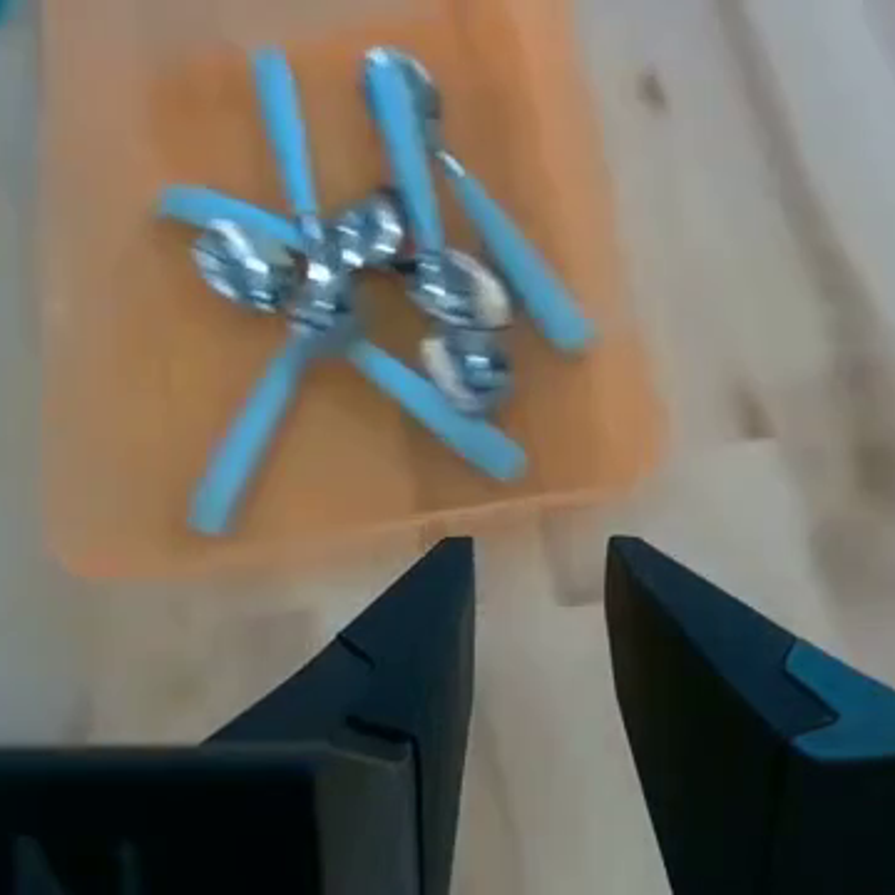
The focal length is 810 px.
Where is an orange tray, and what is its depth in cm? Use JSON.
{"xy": [155, 349], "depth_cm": 32.7}
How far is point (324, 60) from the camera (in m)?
0.357
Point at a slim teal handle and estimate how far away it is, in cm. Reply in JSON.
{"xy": [239, 451], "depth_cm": 30.3}
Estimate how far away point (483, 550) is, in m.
0.294
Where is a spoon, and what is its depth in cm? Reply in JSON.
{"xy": [543, 294], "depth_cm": 30.8}
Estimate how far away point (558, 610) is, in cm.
28.6
